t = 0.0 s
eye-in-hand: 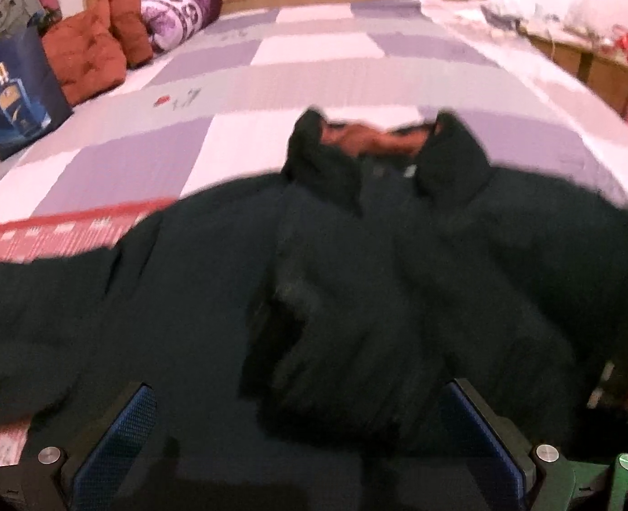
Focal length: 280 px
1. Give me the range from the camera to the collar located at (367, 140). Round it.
0.29 m
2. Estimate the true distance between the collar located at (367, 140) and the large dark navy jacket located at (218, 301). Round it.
0.22 m
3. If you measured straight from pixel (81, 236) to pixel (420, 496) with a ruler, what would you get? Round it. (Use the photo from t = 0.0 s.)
0.41 m
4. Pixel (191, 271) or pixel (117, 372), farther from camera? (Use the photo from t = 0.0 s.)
pixel (191, 271)
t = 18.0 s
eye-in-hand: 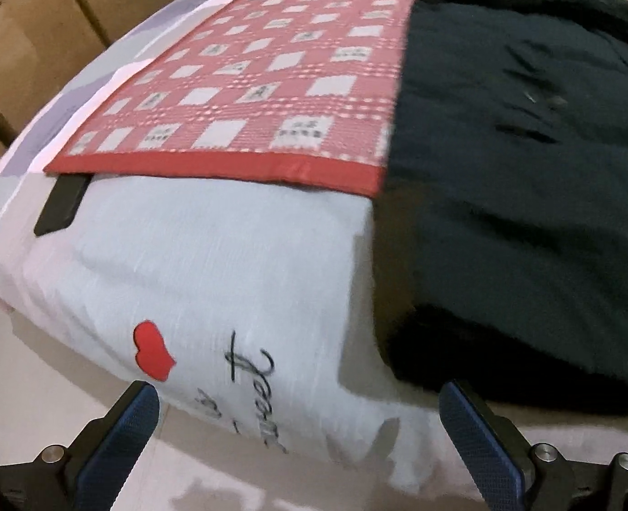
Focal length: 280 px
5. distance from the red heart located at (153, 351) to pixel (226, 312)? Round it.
0.06 m
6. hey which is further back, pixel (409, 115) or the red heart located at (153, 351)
pixel (409, 115)
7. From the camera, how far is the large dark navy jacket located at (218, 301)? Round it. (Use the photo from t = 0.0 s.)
0.20 m
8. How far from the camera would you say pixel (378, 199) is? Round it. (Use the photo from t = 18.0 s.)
0.16 m
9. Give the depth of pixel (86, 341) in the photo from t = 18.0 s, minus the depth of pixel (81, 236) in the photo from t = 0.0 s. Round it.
-0.11 m
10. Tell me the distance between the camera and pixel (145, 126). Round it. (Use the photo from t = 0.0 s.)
0.40 m
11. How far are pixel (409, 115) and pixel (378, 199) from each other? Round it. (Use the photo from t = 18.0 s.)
0.09 m
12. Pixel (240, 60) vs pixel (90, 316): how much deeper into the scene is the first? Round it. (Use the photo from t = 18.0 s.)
0.16 m
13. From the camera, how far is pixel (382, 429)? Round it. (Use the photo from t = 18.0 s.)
0.11 m
